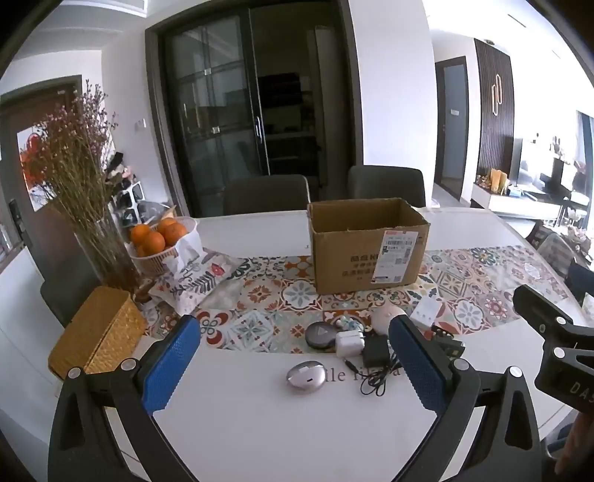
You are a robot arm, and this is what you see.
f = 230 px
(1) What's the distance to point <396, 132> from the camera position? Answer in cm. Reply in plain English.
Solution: Around 136 centimetres.
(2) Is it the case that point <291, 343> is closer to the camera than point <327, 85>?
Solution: yes
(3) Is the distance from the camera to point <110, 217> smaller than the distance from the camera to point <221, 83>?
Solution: yes
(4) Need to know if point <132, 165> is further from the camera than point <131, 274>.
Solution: yes
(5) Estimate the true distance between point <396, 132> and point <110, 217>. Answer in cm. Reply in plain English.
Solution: 170 centimetres or so.
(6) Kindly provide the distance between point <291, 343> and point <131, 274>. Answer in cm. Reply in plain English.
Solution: It's about 47 centimetres.
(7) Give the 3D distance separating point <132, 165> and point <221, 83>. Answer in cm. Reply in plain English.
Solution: About 107 centimetres, straight-line.
